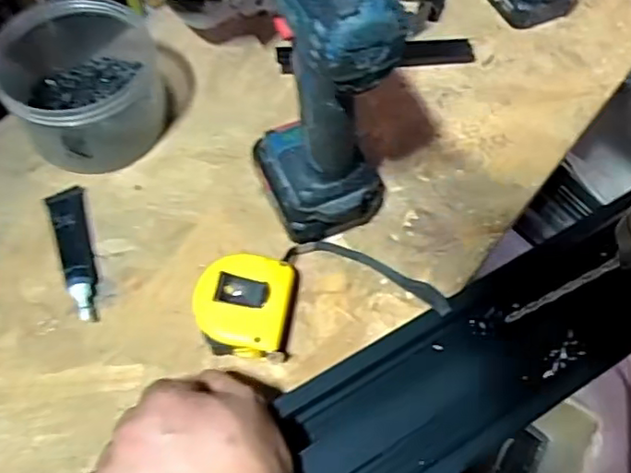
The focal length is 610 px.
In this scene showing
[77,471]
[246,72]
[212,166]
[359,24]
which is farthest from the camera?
[246,72]

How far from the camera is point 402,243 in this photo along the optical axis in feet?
1.510

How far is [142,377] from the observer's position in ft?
1.330

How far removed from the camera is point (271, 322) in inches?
15.69

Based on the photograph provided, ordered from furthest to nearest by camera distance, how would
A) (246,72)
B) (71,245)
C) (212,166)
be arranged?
(246,72) → (212,166) → (71,245)

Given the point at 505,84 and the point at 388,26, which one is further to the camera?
the point at 505,84

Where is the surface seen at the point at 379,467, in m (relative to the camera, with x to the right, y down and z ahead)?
(0.039, 0.141, 0.375)

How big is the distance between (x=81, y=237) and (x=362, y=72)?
0.257 metres

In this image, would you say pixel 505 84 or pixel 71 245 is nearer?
pixel 71 245

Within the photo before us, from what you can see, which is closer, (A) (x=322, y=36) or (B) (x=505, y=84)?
(A) (x=322, y=36)

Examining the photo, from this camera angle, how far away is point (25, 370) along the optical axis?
0.405m

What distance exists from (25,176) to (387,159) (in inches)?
11.39

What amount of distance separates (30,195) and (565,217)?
2.542 feet

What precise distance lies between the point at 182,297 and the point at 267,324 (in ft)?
0.242

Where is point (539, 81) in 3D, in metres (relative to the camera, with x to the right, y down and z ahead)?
(0.201, -0.139, 0.546)

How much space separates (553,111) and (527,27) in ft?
0.320

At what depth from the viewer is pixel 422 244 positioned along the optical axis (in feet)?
1.510

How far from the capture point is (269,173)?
451 millimetres

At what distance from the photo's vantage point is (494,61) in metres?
0.553

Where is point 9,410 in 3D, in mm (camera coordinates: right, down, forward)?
(-196, 111, 392)

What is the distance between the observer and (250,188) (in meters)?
0.477

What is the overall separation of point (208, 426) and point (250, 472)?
0.103ft

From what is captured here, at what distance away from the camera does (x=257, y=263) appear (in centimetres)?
41.7
